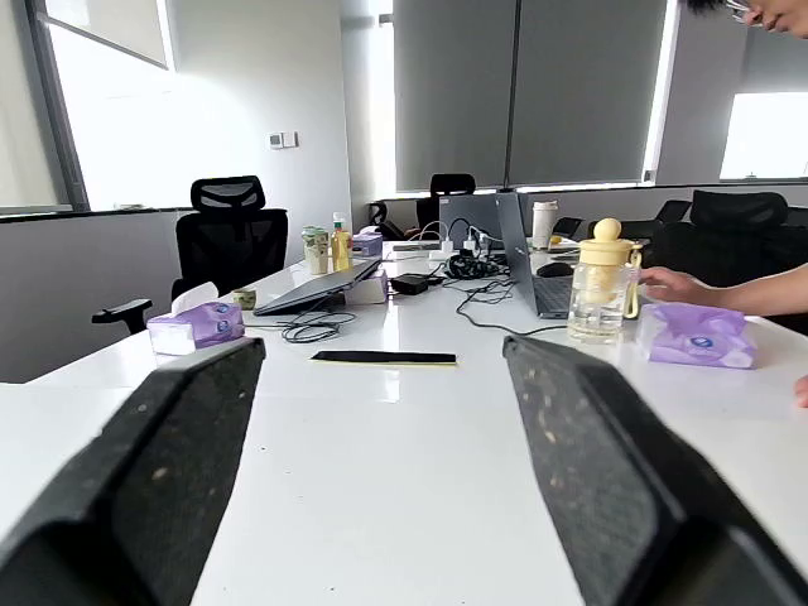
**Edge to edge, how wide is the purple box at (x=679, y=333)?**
A grasp on the purple box at (x=679, y=333) requires a jaw opening of about 8.1 cm.

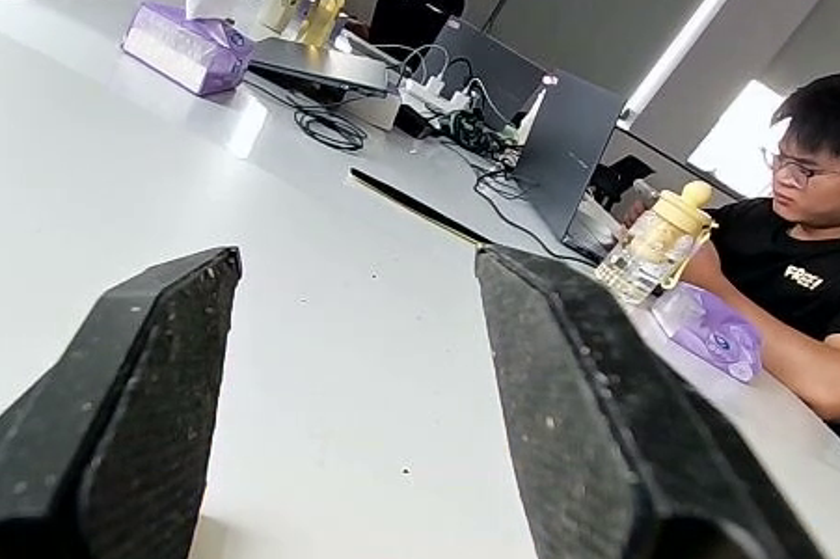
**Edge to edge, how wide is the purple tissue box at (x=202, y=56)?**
A grasp on the purple tissue box at (x=202, y=56) requires a jaw opening of about 6.9 cm.

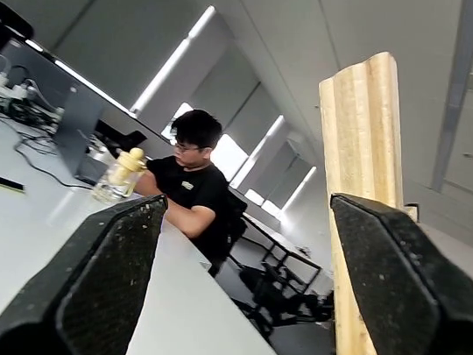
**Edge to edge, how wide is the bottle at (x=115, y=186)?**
A grasp on the bottle at (x=115, y=186) requires a jaw opening of about 8.7 cm.

